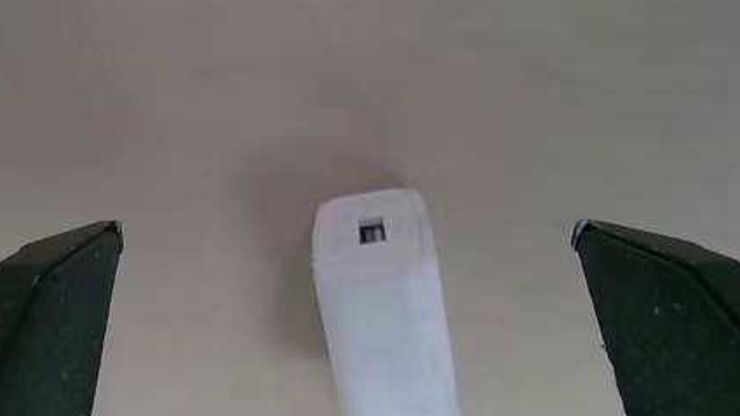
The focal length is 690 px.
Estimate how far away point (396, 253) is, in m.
0.119
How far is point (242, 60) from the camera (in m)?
0.136
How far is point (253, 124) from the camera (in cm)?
14.1
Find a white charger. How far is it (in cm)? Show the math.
Position in the image: (376, 270)
Opposite edges: (330, 350), (449, 330)
Span in the image = √((449 − 330)² + (350 − 330)²) = 121 px
Actual span ≈ 2.2 cm
Depth = focal length × actual span / span in the image = 690 × 2.2 / 121 = 12.5 cm
